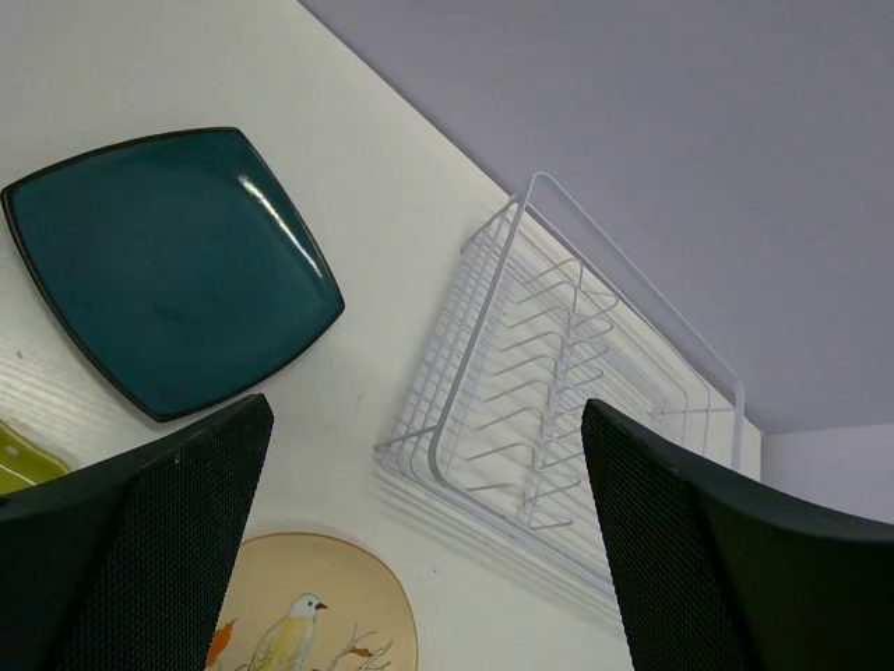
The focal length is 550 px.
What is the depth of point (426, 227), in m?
0.552
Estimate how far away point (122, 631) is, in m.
0.083
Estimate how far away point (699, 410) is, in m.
0.788
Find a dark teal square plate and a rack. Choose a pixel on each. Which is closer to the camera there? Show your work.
Dark teal square plate: pixel (165, 245), depth ≈ 37.8 cm
Rack: pixel (535, 336), depth ≈ 61.3 cm
Comparison: 37.8 < 61.3
Closer to the camera: dark teal square plate
